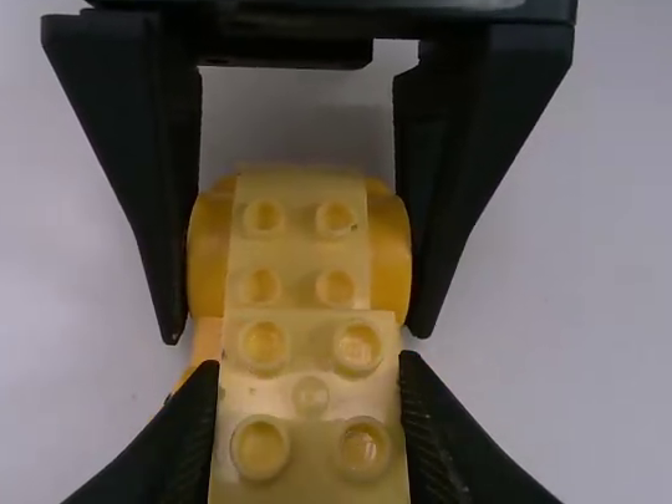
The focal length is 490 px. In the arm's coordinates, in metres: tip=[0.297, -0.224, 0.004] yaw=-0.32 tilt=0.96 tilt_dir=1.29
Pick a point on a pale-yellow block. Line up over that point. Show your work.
Pale-yellow block: at (309, 443)
Going straight down, the gripper lands at: (309, 386)
Error right in the picture ≈ 0.001 m
Error up in the picture ≈ -0.011 m
Picture right, in the arm's axes = (cos(yaw), sin(yaw)) = (cos(-0.32), sin(-0.32)) = (0.949, -0.315)
Picture up, in the arm's axes = (-sin(yaw), cos(yaw)) = (0.315, 0.949)
Move = error right * picture right + error up * picture up = 0.001 * (0.949, -0.315) + (-0.011) * (0.315, 0.949) = (-0.003, -0.011) m
New position = tip + move = (0.297, -0.224) + (-0.003, -0.011) = (0.294, -0.235) m
Length of the move = sqrt((-0.003)^2 + (-0.011)^2) = 0.011 m
Lined up already (within 0.02 m)? 0.011 < 0.02, so yes
